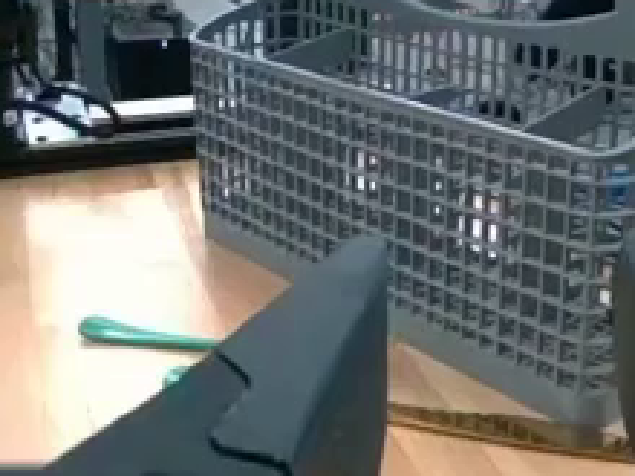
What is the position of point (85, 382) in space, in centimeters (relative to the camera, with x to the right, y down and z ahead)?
(-10.9, 6.8, 46.9)

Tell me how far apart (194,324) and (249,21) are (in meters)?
0.207

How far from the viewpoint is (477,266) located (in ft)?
1.435

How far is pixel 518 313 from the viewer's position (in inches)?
16.83

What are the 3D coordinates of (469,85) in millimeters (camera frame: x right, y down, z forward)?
(88, -88, 528)

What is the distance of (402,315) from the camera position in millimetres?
491

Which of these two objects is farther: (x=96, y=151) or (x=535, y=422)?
(x=96, y=151)

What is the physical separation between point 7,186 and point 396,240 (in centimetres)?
36.6

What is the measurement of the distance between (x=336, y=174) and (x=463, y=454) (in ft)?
0.538

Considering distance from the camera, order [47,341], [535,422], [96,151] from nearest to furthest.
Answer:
[535,422] < [47,341] < [96,151]

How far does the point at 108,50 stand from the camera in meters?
2.501

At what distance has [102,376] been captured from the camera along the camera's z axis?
47.4cm

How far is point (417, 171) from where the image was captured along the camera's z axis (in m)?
0.448

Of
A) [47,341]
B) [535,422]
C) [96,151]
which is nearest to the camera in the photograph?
[535,422]

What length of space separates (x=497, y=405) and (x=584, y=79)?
6.68 inches

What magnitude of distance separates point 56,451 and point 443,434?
0.166m

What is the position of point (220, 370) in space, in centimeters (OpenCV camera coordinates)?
(-0.7, 1.0, 7.5)

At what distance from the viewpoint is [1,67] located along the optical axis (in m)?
0.711

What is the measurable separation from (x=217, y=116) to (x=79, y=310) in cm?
13.5

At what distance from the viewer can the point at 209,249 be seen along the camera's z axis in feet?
1.995

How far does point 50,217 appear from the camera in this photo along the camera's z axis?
664 millimetres
